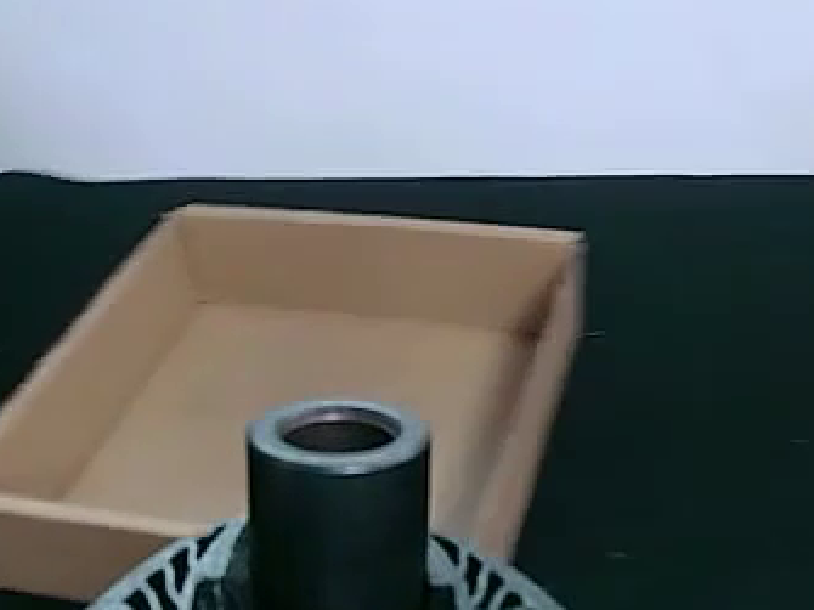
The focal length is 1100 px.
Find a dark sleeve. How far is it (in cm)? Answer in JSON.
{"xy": [336, 504], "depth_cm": 11.1}
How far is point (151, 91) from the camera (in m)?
0.501
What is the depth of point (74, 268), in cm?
49.2
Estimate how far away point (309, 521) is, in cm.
11.2
